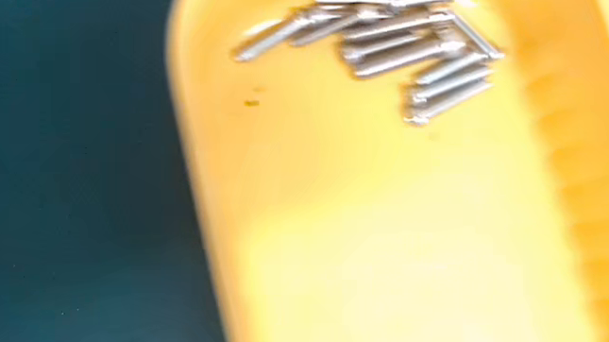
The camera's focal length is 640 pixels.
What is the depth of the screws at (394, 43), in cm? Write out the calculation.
Physical size ≈ 8.8 cm
Opposite edges: (299, 8), (489, 79)
Size in the image = √((489 - 299)² + (79 - 8)²) = 203 px
Depth = focal length × physical size / size in the image = 640 × 8.8 / 203 = 27.7 cm
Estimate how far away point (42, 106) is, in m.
0.23
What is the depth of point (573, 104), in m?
0.27
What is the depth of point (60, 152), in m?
0.23
